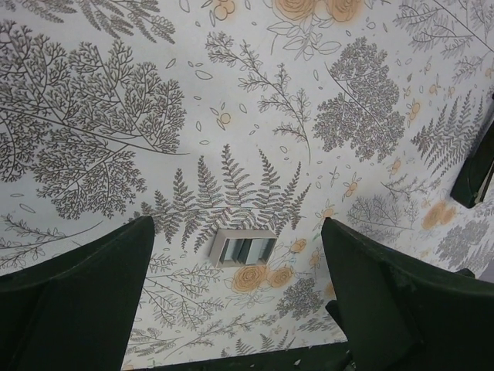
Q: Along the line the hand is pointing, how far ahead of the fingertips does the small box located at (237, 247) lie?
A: about 42mm
